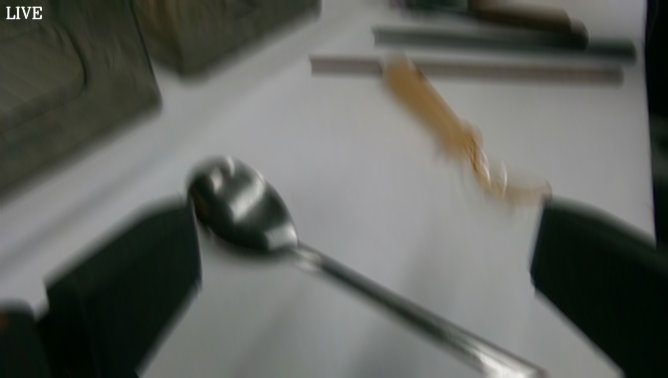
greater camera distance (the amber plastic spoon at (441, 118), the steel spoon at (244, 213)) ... The amber plastic spoon
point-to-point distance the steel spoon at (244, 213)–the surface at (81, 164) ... 0.092 meters
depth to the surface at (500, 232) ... 0.167 meters
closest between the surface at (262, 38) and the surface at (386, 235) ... The surface at (386, 235)
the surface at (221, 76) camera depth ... 0.222 meters
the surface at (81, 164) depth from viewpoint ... 0.165 meters
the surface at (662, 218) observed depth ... 0.187 meters
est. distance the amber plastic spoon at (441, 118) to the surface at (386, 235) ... 0.088 meters
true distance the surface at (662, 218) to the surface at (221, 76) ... 0.271 meters
